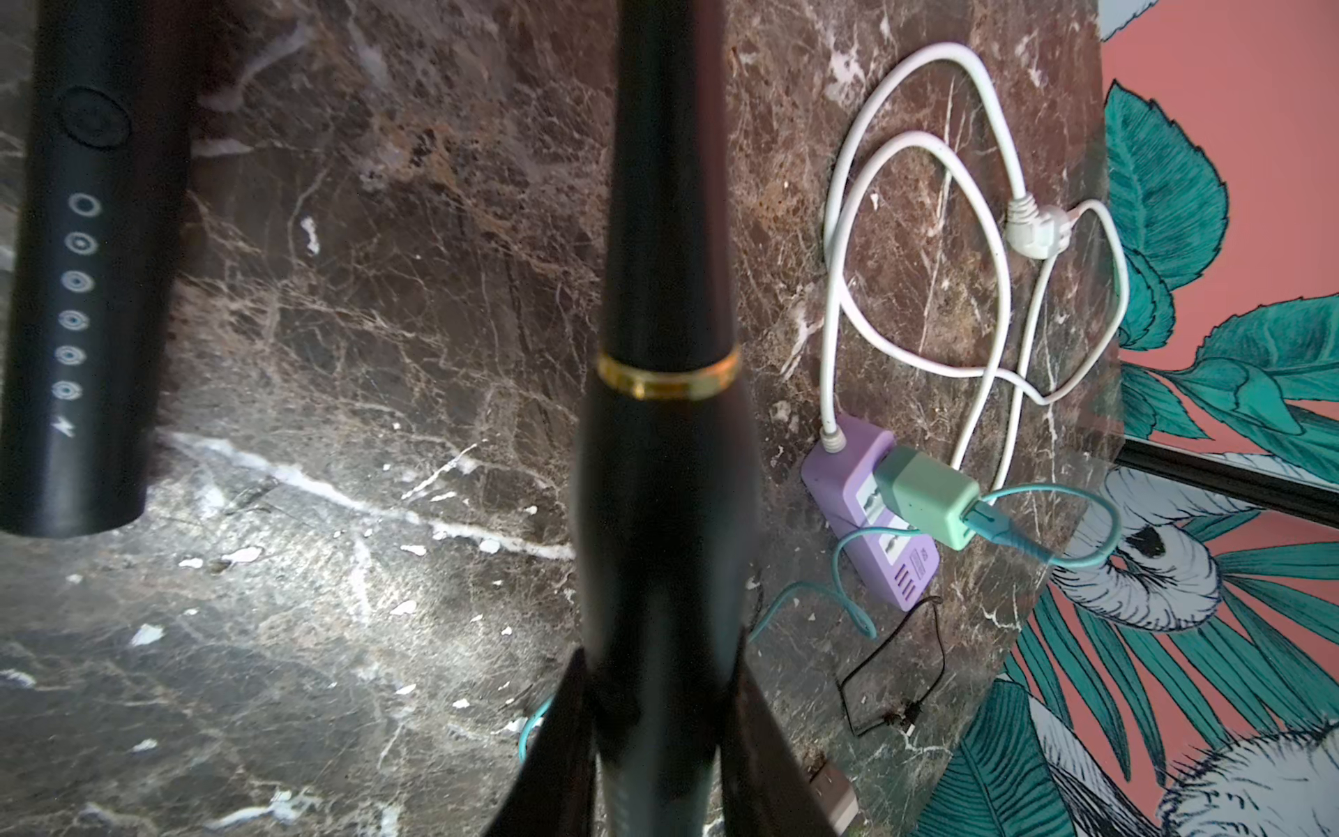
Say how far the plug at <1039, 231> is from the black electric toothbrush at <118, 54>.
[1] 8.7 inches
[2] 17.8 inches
2
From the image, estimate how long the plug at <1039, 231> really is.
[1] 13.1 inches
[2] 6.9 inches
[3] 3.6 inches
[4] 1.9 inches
4
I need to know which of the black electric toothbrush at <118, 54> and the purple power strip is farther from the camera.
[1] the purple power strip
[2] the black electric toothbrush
1
